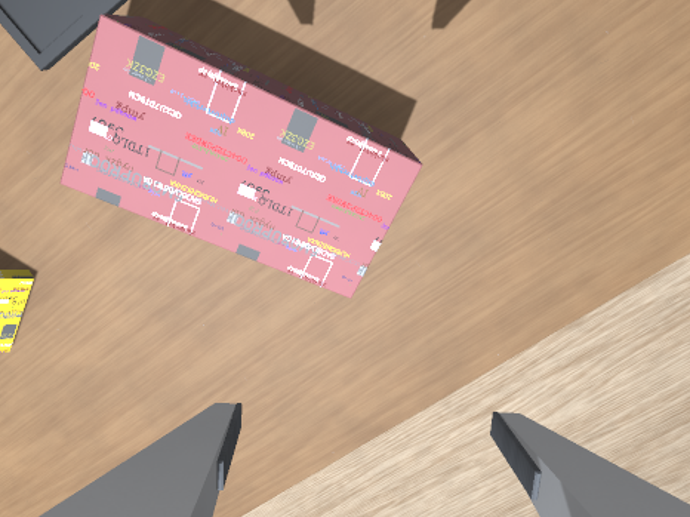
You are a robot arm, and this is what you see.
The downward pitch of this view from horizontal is 66 degrees.
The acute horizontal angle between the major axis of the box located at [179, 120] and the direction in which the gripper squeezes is 22 degrees.
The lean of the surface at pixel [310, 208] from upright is 90 degrees.
